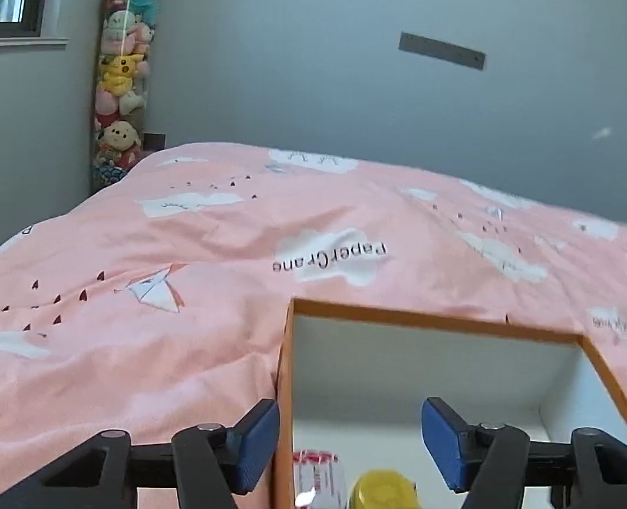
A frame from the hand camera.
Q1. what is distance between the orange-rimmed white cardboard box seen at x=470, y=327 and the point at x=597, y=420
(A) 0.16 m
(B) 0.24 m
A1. (A)

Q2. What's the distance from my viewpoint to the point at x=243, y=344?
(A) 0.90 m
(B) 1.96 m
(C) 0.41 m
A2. (C)

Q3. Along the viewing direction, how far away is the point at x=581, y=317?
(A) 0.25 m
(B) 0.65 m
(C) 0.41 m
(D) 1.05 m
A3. (B)

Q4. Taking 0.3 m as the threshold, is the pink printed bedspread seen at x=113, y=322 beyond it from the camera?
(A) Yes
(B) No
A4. (A)

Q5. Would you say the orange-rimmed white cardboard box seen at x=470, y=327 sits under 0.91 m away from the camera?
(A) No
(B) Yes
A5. (B)

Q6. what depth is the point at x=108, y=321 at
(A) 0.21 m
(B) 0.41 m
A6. (B)

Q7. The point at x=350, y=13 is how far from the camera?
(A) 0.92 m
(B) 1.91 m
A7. (B)

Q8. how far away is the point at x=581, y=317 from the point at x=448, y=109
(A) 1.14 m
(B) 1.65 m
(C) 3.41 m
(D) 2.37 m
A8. (B)

